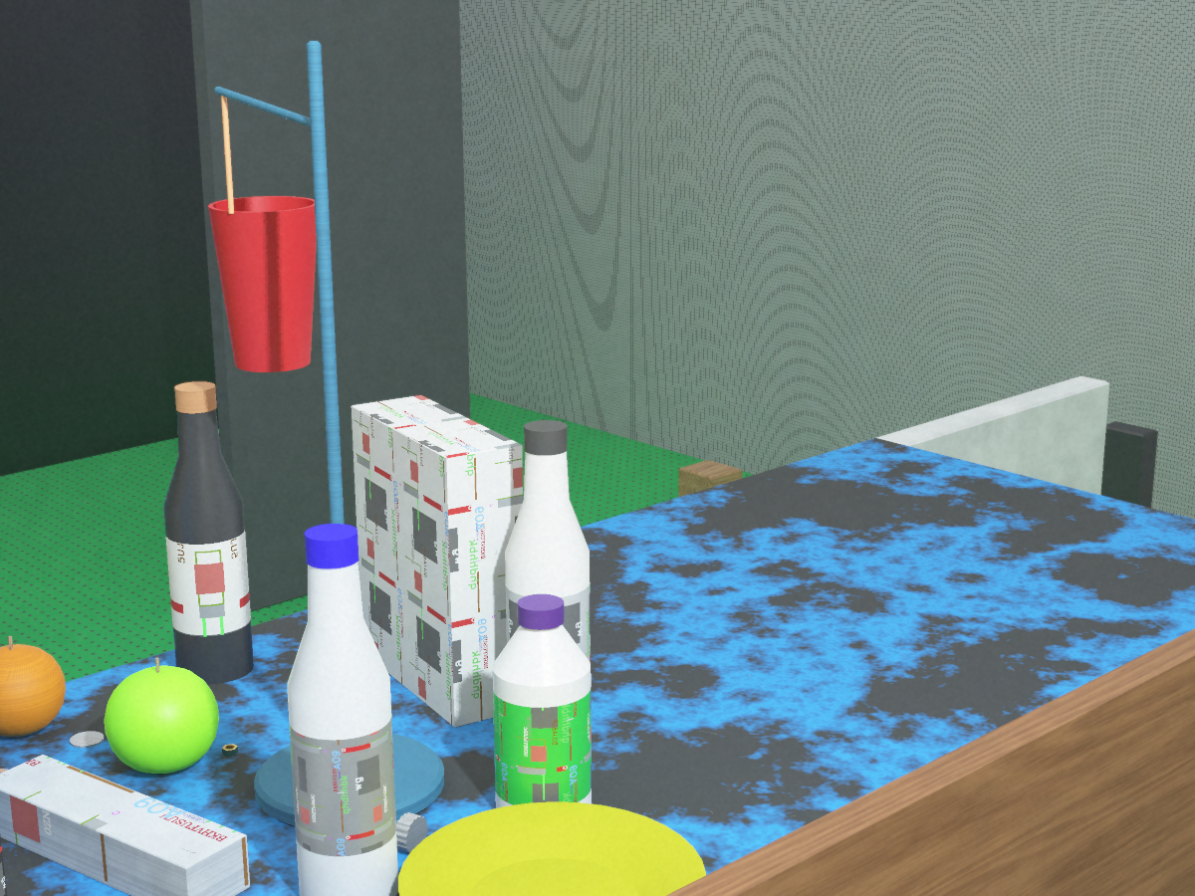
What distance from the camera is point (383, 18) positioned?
12.063ft

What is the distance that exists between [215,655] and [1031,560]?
0.74 m

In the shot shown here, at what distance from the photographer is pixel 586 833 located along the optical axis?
1118 mm

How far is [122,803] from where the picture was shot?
1108 mm

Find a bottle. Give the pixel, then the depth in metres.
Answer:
(206,548), 1.341 metres

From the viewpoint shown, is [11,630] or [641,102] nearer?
[11,630]

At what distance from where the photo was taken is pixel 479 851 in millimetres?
1100

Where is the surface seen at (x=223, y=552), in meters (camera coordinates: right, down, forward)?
(-0.285, 0.079, 1.348)

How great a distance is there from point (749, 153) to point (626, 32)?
529mm

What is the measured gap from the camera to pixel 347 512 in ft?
12.72

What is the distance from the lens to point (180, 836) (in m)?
1.07

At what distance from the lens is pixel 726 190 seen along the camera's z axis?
14.951ft

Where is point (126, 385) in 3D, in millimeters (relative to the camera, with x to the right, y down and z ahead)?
(-1307, -173, 4908)

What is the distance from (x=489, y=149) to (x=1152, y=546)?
3782 mm

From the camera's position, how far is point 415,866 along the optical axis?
1.06 meters

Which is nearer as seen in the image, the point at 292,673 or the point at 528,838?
the point at 292,673

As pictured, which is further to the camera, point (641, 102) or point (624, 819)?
point (641, 102)

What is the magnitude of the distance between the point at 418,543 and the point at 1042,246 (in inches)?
113.09
